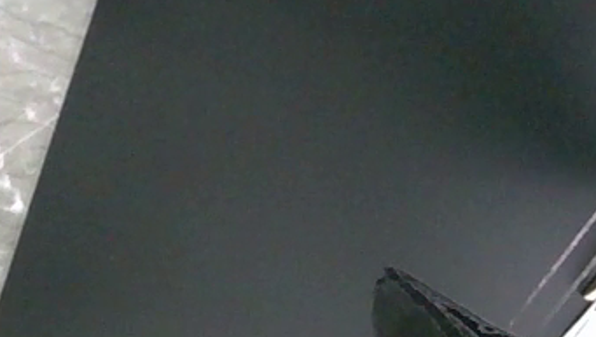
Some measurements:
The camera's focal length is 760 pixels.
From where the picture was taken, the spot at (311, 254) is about 31 centimeters away.
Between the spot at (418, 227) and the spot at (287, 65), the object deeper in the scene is the spot at (418, 227).
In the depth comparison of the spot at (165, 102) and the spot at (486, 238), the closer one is the spot at (165, 102).
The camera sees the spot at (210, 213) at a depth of 28 centimeters.
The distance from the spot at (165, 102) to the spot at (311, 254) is 10 centimeters.
